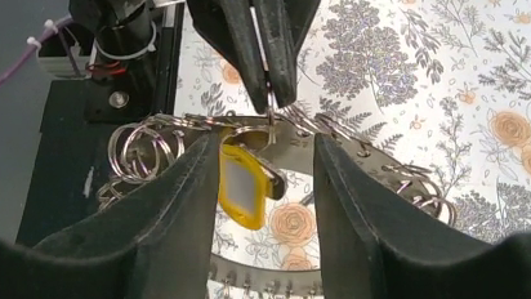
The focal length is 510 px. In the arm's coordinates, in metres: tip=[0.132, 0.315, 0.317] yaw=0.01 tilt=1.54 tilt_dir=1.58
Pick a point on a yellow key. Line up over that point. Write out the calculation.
Yellow key: pixel (245, 183)
Going straight down, the gripper lands at: (265, 175)
Offset right in the picture: about -0.007 m
Offset up in the picture: about -0.001 m
Picture right, in the arm's axes = (cos(yaw), sin(yaw)) = (cos(0.01), sin(0.01)) = (1.000, 0.010)
Picture up, in the arm's axes = (-sin(yaw), cos(yaw)) = (-0.010, 1.000)
Move = offset right * picture right + offset up * picture up = -0.007 * (1.000, 0.010) + (-0.001) * (-0.010, 1.000) = (-0.007, -0.001) m
Goal = tip + move = (0.132, 0.315) + (-0.007, -0.001) = (0.125, 0.314) m
Length of the move = sqrt((-0.007)^2 + (-0.001)^2) = 0.007 m
Lined up already (within 0.02 m)? 0.007 < 0.02, so yes
